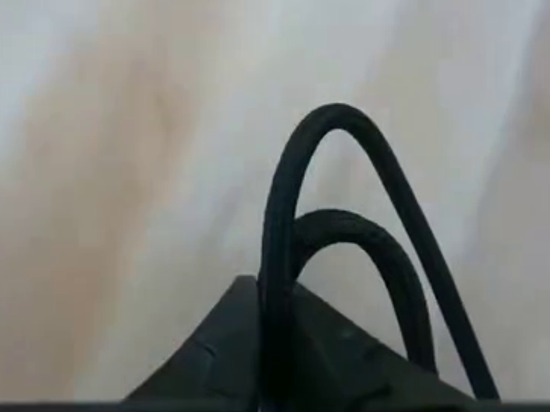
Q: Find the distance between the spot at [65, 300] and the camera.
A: I'd estimate 4.9 in.
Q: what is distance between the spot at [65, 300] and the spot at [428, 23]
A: 5.5 in
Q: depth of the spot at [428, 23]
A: I'd estimate 6.5 in.
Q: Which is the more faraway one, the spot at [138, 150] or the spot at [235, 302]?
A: The spot at [138, 150] is more distant.
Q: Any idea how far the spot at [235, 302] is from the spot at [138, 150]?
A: Roughly 2.5 in.
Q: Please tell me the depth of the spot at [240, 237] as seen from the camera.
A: Close to 5.5 in.
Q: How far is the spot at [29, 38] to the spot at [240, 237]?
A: The distance is about 3.2 in.
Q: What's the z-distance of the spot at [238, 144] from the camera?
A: The depth is 5.6 in.
